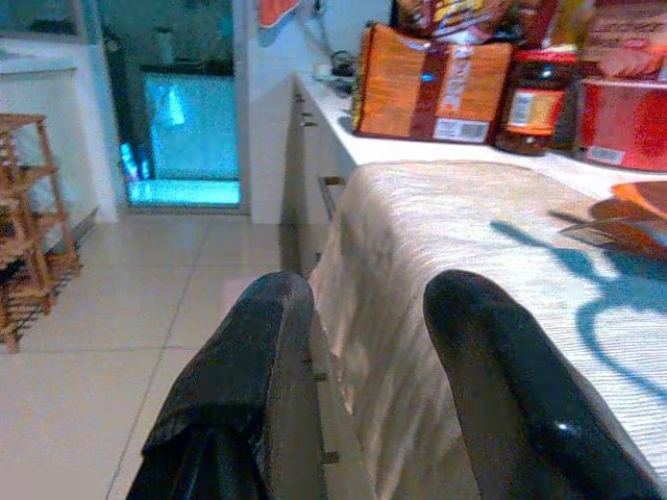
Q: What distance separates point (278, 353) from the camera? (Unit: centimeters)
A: 6.6 cm.
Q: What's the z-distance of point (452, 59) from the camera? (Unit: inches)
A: 18.2 in.
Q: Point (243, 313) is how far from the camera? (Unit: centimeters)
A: 7.4 cm.
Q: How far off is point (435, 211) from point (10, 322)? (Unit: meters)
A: 1.207 m.
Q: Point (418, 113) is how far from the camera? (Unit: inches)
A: 19.3 in.
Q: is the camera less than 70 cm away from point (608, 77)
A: Yes.
